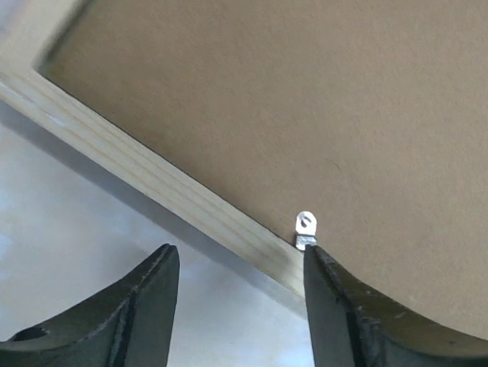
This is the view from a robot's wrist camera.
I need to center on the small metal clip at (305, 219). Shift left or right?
From what I can see, right.
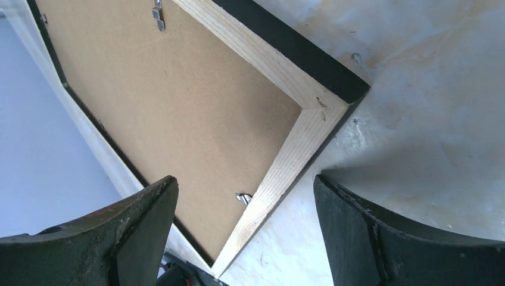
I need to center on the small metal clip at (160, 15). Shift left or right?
From what I can see, left.
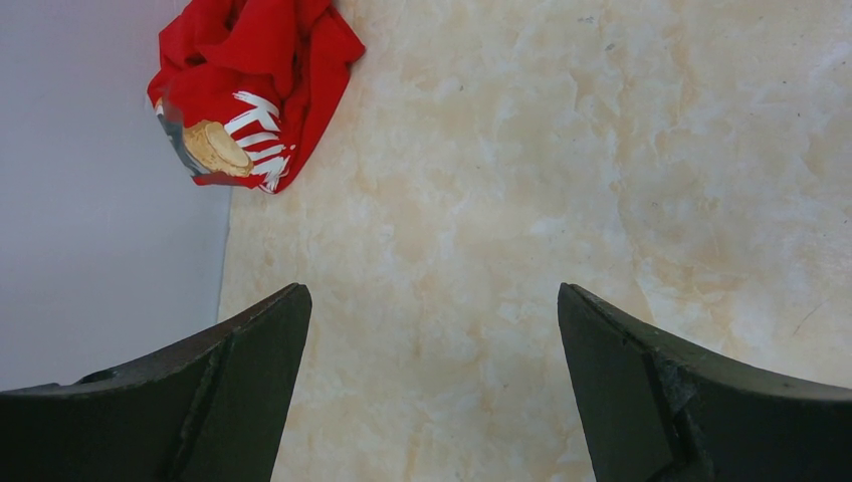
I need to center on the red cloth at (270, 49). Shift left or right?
From what I can see, left.
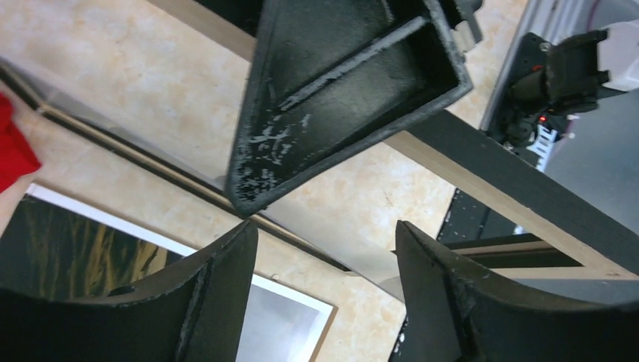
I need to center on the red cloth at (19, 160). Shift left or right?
From what I can see, left.
